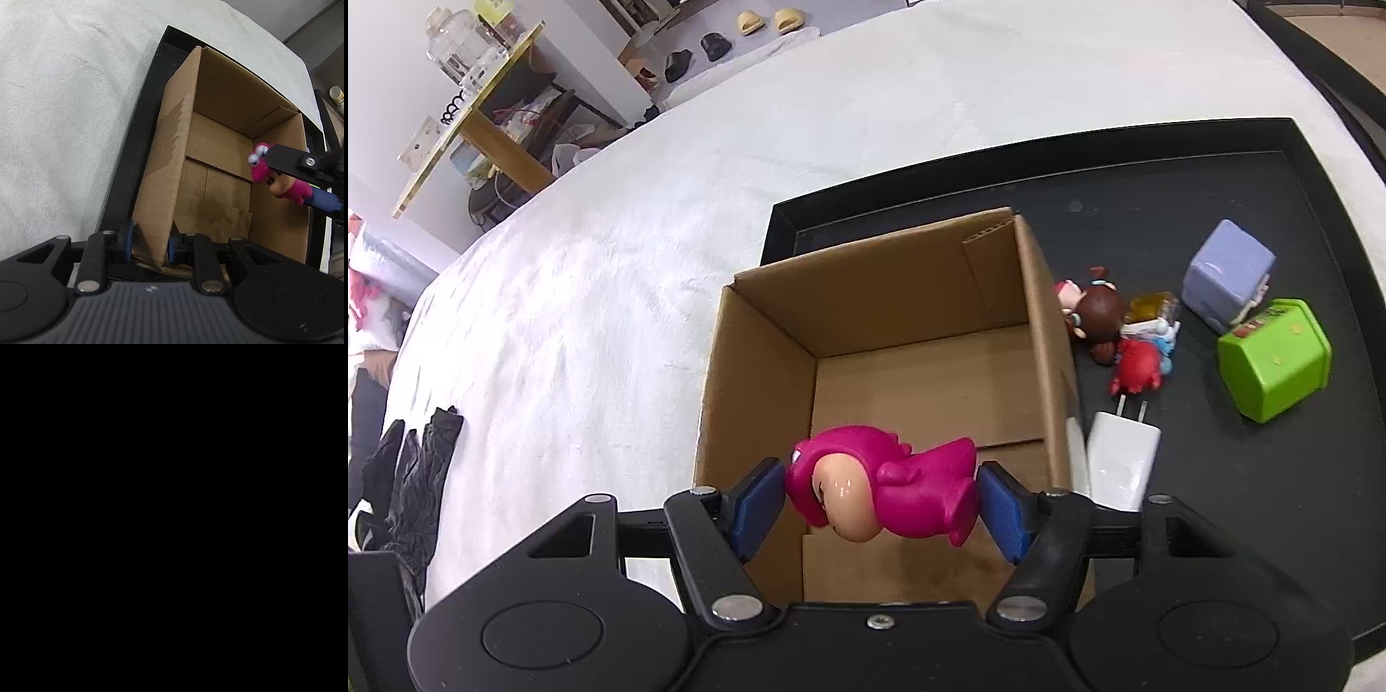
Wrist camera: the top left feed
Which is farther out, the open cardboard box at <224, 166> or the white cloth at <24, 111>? The open cardboard box, I'd say.
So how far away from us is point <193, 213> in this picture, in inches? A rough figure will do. About 8 inches from the camera.
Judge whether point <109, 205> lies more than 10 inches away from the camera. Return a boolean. false
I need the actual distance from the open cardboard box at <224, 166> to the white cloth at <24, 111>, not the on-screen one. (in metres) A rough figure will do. About 0.22 metres, straight-line.
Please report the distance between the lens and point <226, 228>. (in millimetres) Somewhere near 214 millimetres.
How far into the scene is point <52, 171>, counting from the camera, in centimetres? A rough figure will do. About 17 centimetres.
